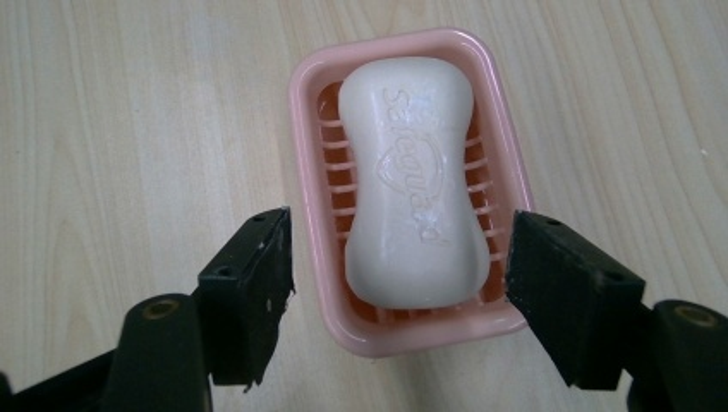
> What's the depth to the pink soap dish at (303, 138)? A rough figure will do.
~14 cm
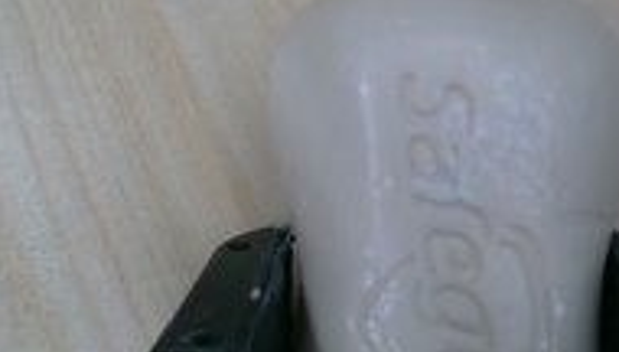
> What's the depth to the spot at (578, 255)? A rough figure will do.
~8 cm
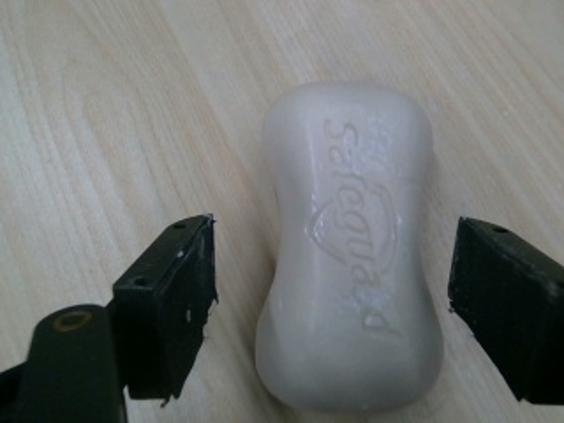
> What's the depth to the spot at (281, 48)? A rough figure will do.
~14 cm
